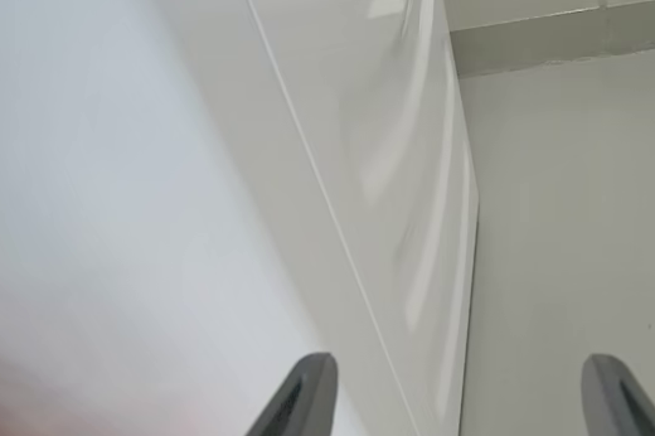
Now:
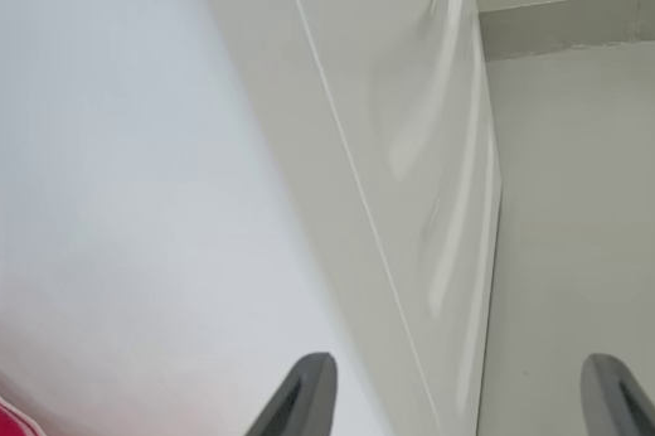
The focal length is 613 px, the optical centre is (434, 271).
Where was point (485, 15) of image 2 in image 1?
[457, 34]
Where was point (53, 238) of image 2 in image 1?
[41, 268]
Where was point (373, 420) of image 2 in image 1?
[353, 429]
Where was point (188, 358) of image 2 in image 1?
[172, 377]
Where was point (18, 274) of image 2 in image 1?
[8, 302]
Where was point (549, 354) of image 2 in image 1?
[528, 363]
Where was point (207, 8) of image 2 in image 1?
[178, 58]
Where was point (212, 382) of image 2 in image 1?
[195, 399]
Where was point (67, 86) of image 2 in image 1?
[52, 129]
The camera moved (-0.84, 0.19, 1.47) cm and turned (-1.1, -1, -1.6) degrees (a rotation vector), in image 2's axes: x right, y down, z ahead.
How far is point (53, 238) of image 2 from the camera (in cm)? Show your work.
Same point in image 1: (41, 268)
Lens distortion: small
Without the rotation = (41, 268) rotated by (1.1, 1, 1.6) degrees = (56, 246)
Parallax in y = 246 − 238 = 8 px, too small to triangulate
Depth ≈ 20.1 cm
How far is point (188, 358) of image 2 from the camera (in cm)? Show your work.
Same point in image 1: (172, 377)
Lens distortion: small
Without the rotation = (172, 377) rotated by (1.1, 1, 1.6) degrees = (183, 357)
Parallax in x = 183 − 188 = -5 px, too small to triangulate
Depth ≈ 24.1 cm
